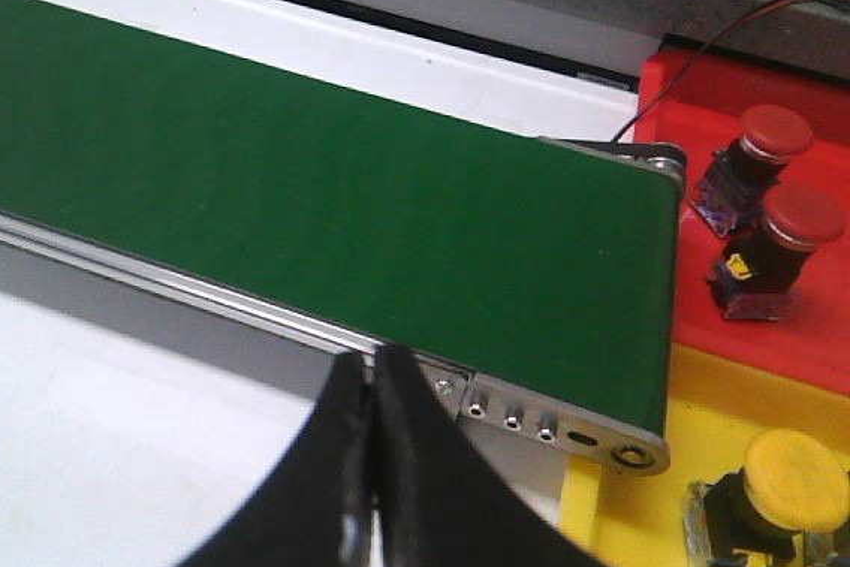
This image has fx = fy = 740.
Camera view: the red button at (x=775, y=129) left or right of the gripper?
I'd say right.

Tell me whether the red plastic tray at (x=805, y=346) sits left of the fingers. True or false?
False.

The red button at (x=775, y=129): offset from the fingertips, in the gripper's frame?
The fingertips will meet the red button at (x=775, y=129) after a gripper-frame move of 219mm right, 33mm down and 300mm forward.

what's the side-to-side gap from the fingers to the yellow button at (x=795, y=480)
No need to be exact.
It's 154mm right.

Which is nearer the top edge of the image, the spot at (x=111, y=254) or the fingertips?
The spot at (x=111, y=254) is closer to the top edge than the fingertips.

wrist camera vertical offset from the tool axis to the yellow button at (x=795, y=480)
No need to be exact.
Around 120mm down, I think.

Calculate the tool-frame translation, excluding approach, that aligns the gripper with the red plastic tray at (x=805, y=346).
It's 234mm right and 143mm down in the gripper's frame.

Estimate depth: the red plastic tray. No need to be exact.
405mm.

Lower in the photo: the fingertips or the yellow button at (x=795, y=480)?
In the photo, the yellow button at (x=795, y=480) appears lower than the fingertips.

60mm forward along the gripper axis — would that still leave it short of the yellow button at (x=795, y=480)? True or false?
True.

